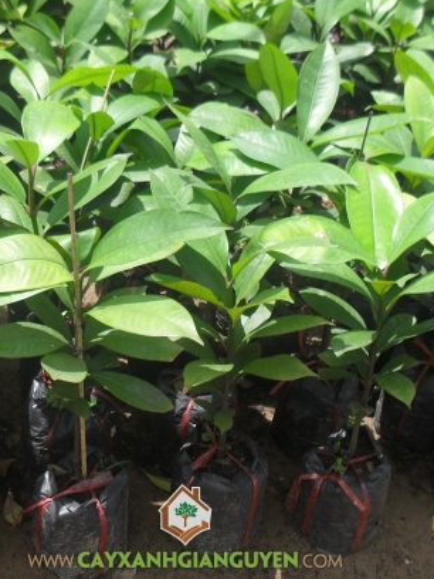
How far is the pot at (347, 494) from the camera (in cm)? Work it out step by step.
Endpoints: (362, 425), (362, 548)
Real span: about 21.4 cm
Span in pixels = 548 - 425 = 123 px
Focal length: about 860 px
Depth = focal length * real span / span in pixels = 860 * 21.4 / 123 = 149.6 cm
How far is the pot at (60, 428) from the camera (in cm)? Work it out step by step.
Endpoints: (41, 370), (41, 472)
Real span: about 16.8 cm
Span in pixels = 472 - 370 = 102 px
Depth = focal length * real span / span in pixels = 860 * 16.8 / 102 = 141.6 cm
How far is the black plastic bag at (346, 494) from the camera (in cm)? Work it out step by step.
Endpoints: (360, 426), (359, 549)
Real span: about 21.4 cm
Span in pixels = sqrt((360 - 359)^2 + (549 - 426)^2) = 123 px
Depth = focal length * real span / span in pixels = 860 * 21.4 / 123 = 149.6 cm
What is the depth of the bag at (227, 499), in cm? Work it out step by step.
Endpoints: (231, 433), (231, 551)
Real span: about 17.4 cm
Span in pixels = 551 - 433 = 118 px
Depth = focal length * real span / span in pixels = 860 * 17.4 / 118 = 126.8 cm
